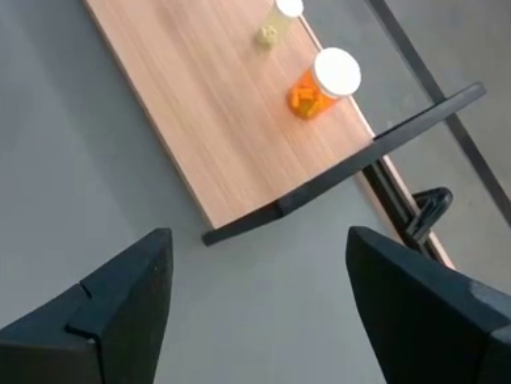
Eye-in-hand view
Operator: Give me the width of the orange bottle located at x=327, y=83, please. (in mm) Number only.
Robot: 39
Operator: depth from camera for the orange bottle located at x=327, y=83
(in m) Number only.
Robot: 0.364
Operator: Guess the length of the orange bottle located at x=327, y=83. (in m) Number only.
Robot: 0.074
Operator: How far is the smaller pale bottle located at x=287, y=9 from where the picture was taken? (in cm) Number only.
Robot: 37.6
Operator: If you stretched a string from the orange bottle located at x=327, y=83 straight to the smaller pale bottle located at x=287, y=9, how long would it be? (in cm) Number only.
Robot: 7.6
